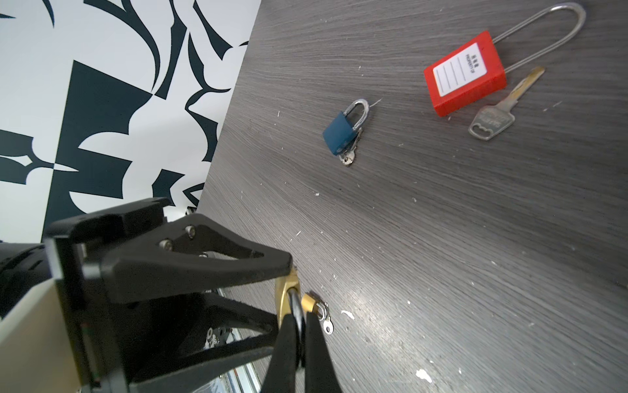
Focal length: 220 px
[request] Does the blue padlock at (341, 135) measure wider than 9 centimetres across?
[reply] No.
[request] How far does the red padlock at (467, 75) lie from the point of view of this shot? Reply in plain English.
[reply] I'd say 16.6 centimetres.
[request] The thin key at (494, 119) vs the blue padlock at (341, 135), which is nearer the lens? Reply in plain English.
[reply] The thin key, it seems.
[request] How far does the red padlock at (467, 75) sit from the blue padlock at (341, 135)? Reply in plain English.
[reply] Best guess: 12.3 centimetres.
